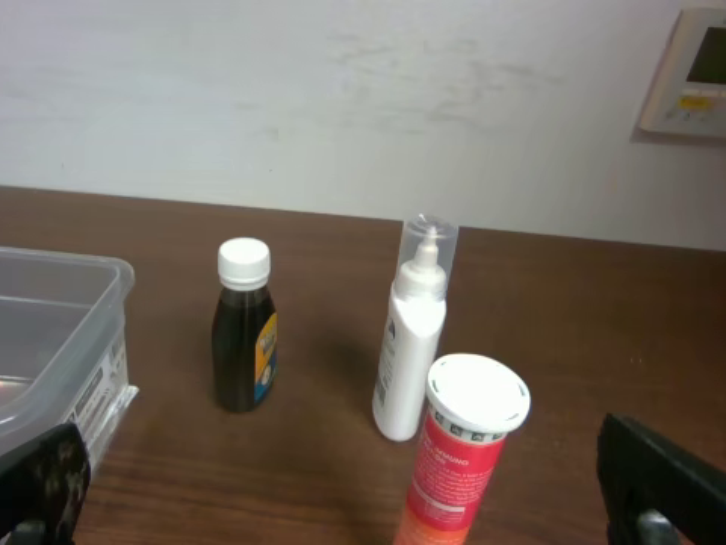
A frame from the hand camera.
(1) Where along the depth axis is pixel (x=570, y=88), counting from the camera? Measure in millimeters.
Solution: It's about 559 mm away.
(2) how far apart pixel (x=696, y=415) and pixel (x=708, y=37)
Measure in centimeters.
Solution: The distance is about 38.9 cm.
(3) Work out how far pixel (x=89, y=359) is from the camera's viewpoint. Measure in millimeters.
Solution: About 231 mm from the camera.
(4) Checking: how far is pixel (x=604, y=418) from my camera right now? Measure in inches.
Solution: The depth is 14.3 in.
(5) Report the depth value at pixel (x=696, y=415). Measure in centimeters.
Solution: Pixel (x=696, y=415) sits about 37.9 cm away.
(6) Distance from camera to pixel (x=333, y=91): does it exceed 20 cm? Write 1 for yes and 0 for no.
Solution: 1
